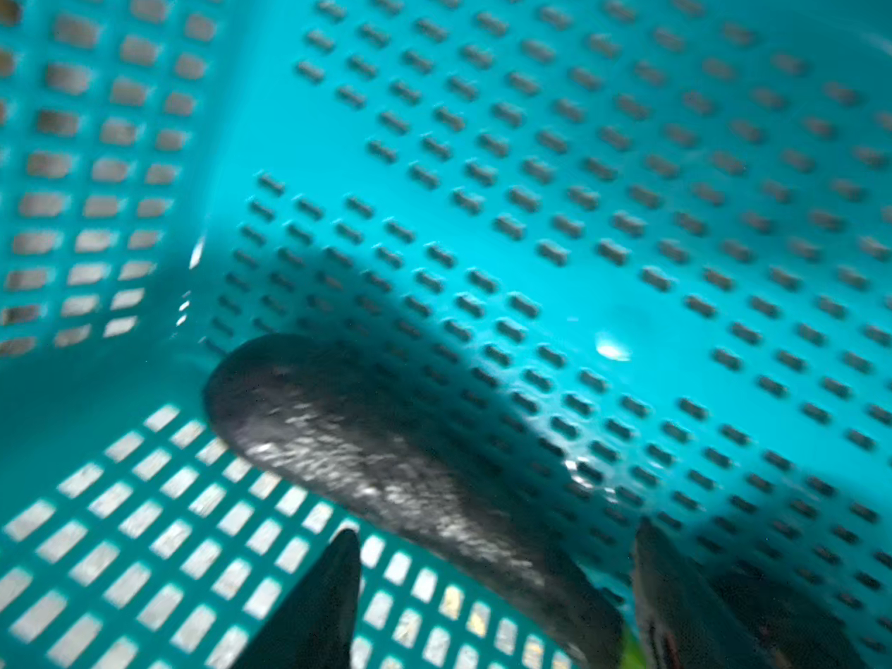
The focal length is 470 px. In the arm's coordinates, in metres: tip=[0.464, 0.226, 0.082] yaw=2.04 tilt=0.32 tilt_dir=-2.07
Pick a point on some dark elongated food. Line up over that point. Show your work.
Dark elongated food: pixel (386, 454)
Going straight down, the gripper lands at: (529, 402)
Gap right in the image ≈ -0.040 m
Gap up in the image ≈ -0.006 m
Image right, in the arm's axes = (cos(yaw), sin(yaw)) = (cos(2.04), sin(2.04)) = (-0.452, 0.892)
Image up, in the arm's axes = (-sin(yaw), cos(yaw)) = (-0.892, -0.452)
Move = gap right × image right + gap up × image up = -0.040 × (-0.452, 0.892) + (-0.006) × (-0.892, -0.452) = (0.023, -0.033) m
Target = tip + move = (0.464, 0.226) + (0.023, -0.033) = (0.487, 0.193) m
Distance to move = √(0.023² + (-0.033)²) = 0.040 m
Lined up to begin with (within 0.02 m)? 0.040 ≥ 0.02, so no
